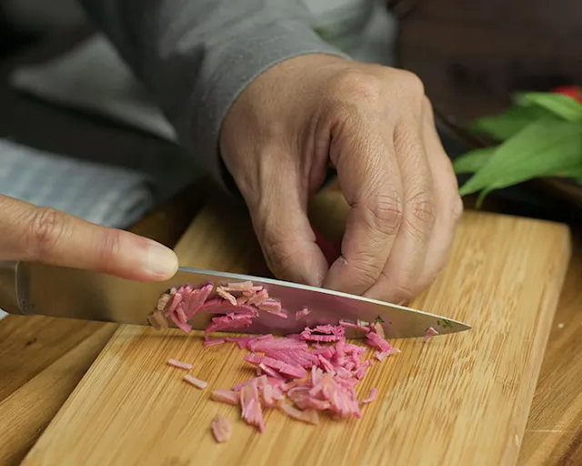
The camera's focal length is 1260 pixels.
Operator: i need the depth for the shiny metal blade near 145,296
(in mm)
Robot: 436
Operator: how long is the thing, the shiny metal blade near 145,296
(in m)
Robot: 0.155
